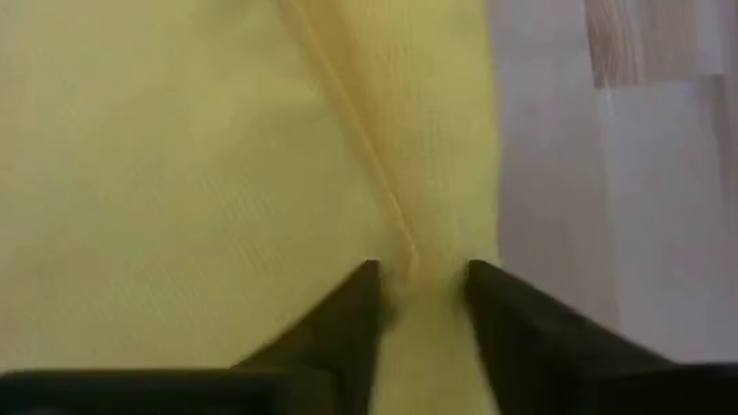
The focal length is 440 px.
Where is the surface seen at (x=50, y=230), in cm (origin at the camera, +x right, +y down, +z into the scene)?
(-8.6, 0.6, 12.0)

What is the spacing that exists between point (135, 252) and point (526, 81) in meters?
0.121

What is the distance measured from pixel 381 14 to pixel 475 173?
2.04 inches

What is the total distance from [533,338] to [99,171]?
11.6 cm

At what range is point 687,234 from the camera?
5.26 inches

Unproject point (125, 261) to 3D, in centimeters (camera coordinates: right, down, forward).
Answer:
(-6.7, 1.5, 12.1)

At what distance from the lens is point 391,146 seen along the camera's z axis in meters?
0.122

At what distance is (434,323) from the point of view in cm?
12.5

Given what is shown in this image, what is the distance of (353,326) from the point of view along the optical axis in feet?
0.234

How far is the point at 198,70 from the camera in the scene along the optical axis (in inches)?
4.74

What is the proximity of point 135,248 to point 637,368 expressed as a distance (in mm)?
119

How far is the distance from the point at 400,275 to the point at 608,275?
6.5 centimetres

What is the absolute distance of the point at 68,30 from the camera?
0.118 m

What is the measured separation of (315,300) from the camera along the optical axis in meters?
0.124

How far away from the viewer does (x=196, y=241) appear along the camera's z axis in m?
0.122

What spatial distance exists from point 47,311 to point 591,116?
163 millimetres

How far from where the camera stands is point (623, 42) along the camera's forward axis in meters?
0.129

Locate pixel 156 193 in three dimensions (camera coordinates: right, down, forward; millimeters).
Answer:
(-58, -4, 121)
